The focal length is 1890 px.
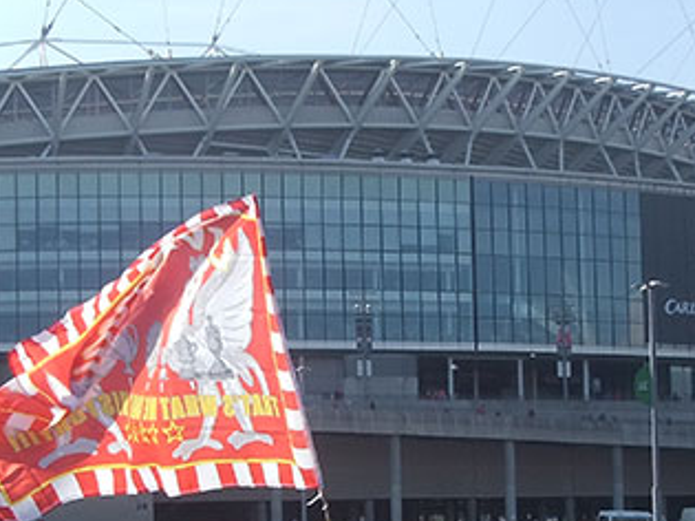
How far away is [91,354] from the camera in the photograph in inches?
571

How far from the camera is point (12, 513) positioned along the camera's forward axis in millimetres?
13984

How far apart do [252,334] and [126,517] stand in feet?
218

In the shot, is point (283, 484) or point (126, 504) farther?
point (126, 504)

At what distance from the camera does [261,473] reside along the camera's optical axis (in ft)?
45.5

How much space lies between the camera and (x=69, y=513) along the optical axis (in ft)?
256

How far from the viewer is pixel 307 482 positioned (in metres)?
13.3

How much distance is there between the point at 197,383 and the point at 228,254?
1.01 metres

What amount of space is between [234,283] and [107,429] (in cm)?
152

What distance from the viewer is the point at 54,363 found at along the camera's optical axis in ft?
47.3

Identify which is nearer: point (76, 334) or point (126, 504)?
point (76, 334)

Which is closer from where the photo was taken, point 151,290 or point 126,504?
point 151,290

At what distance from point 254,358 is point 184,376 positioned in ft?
1.96

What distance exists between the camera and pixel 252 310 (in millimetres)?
14194

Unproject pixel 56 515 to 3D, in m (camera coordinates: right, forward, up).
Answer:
(-12.00, 77.23, -10.52)

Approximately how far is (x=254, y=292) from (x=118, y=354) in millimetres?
1238

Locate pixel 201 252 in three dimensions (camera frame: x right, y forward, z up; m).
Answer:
(-1.12, 14.54, 0.06)

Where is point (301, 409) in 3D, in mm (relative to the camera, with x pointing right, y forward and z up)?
(-340, 13841, -1093)

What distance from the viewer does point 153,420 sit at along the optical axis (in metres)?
14.3

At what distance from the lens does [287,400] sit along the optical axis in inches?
547

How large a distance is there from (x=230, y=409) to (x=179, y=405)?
45cm
